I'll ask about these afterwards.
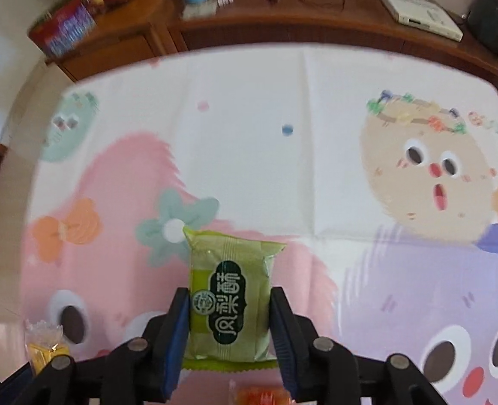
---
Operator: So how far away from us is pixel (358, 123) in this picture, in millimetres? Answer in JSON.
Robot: {"estimate_mm": 230}
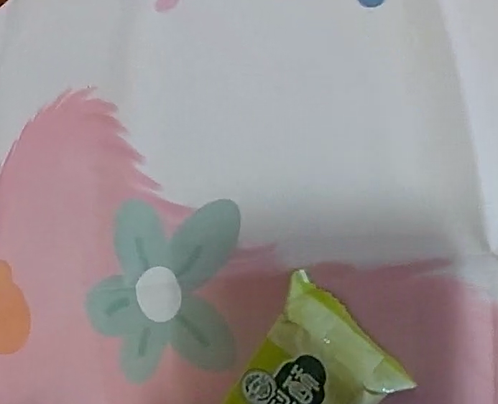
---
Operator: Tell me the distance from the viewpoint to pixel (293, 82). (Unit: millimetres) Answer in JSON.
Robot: {"estimate_mm": 150}
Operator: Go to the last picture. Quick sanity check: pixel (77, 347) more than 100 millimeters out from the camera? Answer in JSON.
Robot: {"estimate": true}
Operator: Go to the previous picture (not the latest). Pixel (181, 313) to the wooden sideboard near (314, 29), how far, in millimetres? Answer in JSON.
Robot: {"estimate_mm": 985}
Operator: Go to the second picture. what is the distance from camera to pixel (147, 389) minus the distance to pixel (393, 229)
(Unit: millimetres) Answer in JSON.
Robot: {"estimate_mm": 28}
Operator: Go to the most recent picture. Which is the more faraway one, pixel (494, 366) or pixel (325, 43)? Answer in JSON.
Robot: {"estimate": "pixel (325, 43)"}
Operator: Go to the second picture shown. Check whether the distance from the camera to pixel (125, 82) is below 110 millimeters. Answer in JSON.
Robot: {"estimate": false}
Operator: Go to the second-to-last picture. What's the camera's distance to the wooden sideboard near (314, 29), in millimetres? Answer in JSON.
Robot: {"estimate_mm": 772}
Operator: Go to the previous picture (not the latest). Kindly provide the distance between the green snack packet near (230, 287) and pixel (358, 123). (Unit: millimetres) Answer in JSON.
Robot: {"estimate_mm": 201}
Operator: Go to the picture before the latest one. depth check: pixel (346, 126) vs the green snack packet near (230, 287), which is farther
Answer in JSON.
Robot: {"estimate": "pixel (346, 126)"}
